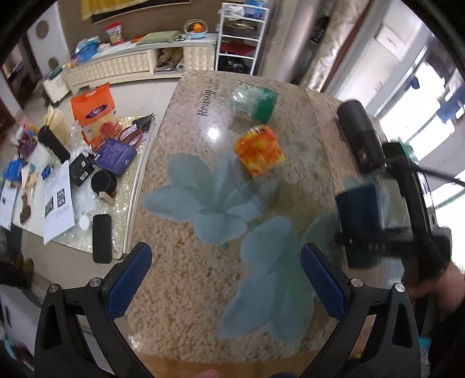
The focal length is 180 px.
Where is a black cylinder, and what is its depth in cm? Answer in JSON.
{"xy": [360, 136], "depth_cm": 30.1}
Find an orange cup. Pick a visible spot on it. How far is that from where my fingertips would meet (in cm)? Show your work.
Where the fingertips would meet: at (228, 239), depth: about 13.1 cm
Orange cup: at (259, 151), depth: about 23.8 cm
Ahead = object depth - fingertip depth = 23.8 - 13.1 = 10.7 cm
Right of the fingertips: about 4.3 cm
Down from the fingertips: about -9.2 cm
Straight-line distance = sqrt(ahead^2 + right^2 + down^2) = sqrt(10.7^2 + 4.3^2 + (-9.2)^2) = 14.8 cm
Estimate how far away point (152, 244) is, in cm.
23.2
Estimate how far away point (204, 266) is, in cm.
23.0
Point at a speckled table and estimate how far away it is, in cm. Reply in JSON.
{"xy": [180, 276], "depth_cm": 22.1}
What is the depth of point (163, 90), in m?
1.444
